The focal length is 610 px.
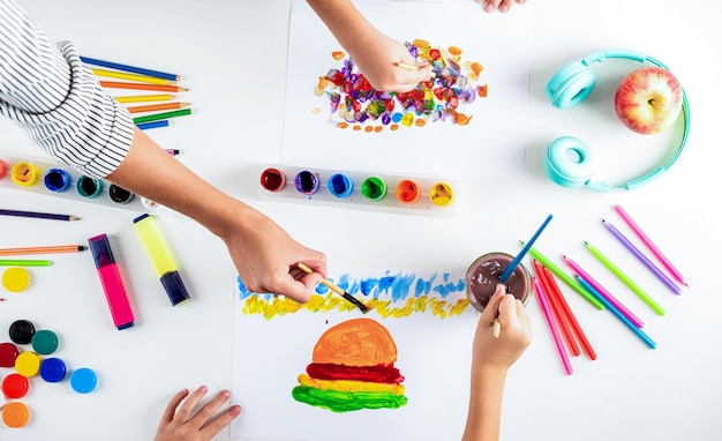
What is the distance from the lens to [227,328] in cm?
111

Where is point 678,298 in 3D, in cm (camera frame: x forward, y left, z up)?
(104, -54, -13)

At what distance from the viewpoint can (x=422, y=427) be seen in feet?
3.51

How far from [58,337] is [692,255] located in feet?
3.75

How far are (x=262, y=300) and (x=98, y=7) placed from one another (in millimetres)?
626

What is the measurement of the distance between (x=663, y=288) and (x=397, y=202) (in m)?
0.47

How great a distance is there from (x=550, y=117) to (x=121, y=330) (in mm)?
863

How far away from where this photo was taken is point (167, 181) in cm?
82

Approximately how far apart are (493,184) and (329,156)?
291mm

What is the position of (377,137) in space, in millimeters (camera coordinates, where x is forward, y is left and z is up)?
(1084, -30, 145)

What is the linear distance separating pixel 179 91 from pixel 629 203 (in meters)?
0.82

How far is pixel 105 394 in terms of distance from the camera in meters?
1.14

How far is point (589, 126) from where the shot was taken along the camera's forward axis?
3.48 ft

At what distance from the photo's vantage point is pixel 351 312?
3.56ft

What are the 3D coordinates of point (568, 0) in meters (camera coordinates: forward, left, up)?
(1.07, -0.36, 0.38)

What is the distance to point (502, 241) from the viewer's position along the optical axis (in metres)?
1.06

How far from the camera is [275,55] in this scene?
1113 mm

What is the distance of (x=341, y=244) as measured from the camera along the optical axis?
109cm
